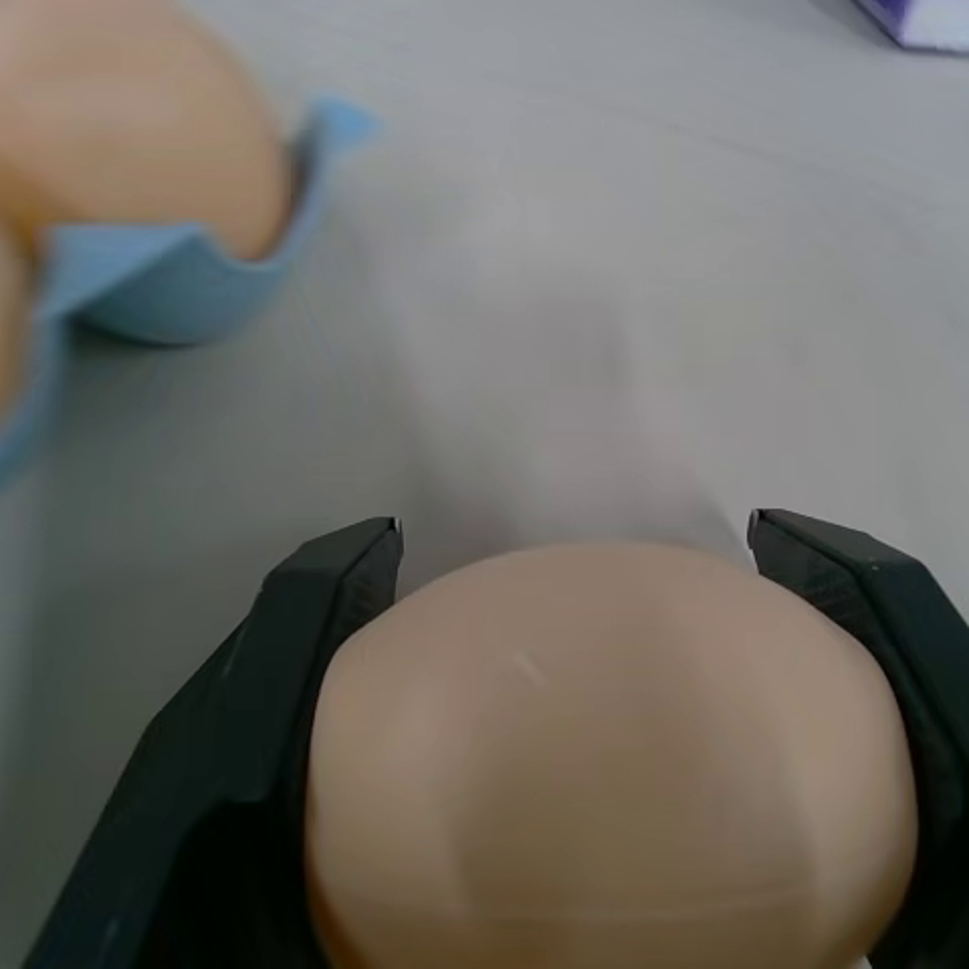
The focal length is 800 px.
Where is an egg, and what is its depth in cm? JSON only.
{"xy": [596, 756], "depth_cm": 5.8}
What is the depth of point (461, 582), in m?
0.070
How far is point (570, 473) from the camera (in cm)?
12.1
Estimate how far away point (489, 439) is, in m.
0.125
